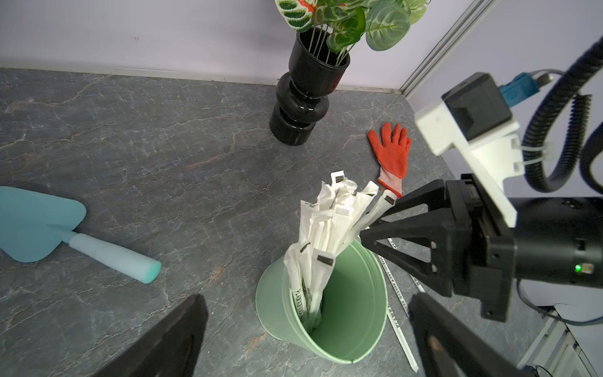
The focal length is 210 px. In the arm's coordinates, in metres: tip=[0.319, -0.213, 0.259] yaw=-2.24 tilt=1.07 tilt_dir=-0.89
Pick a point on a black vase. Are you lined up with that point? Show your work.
Black vase: at (311, 80)
Where the gripper would land if lowered straight down: (237, 319)
Gap right in the picture ≈ 0.043 m
Gap up in the picture ≈ 0.290 m
Picture right, in the arm's axes = (cos(yaw), sin(yaw)) = (cos(-2.24), sin(-2.24)) = (-0.620, -0.784)
Picture up, in the arm's axes = (-sin(yaw), cos(yaw)) = (0.784, -0.620)
Move = gap right × picture right + gap up × picture up = 0.043 × (-0.620, -0.784) + 0.290 × (0.784, -0.620) = (0.201, -0.214) m
Goal = tip + move = (0.319, -0.213) + (0.201, -0.214) = (0.520, -0.427) m
Length of the move = √(0.201² + (-0.214)²) = 0.294 m
Lined up (within 0.02 m)? 0.294 ≥ 0.02, so no
